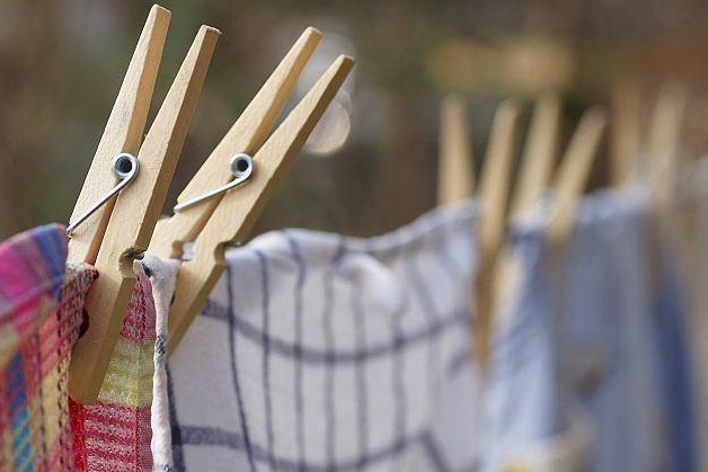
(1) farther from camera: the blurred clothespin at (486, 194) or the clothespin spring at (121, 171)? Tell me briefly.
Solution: the blurred clothespin
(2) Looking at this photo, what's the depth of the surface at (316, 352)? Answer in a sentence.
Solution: The surface at (316, 352) sits about 29.8 cm away.
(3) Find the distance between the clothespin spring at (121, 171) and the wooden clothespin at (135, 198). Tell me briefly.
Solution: 0.6 cm
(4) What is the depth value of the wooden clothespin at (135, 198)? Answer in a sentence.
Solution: It's about 21.9 cm away.
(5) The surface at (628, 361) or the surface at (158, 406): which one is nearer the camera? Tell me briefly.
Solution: The surface at (158, 406), I think.
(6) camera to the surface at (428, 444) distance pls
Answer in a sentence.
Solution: It's about 37.0 cm away.
